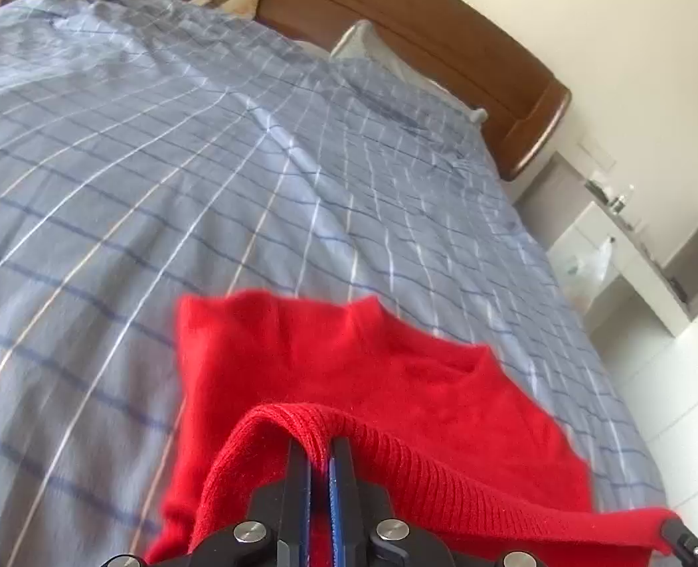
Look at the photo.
how about the spot at pixel 325,234, is it farther than 22 centimeters from the camera
Reply YES or NO.

YES

Please identify which of the spot at pixel 530,113 and the spot at pixel 283,170 is nearest the camera.

spot at pixel 283,170

If you measured straight from the spot at pixel 530,113 to the spot at pixel 283,170 with a ruler, what would you get? Measure in centimetres. A rough figure will do.

150

Need to know the nearer one: the spot at pixel 50,349 or the spot at pixel 509,116.

spot at pixel 50,349

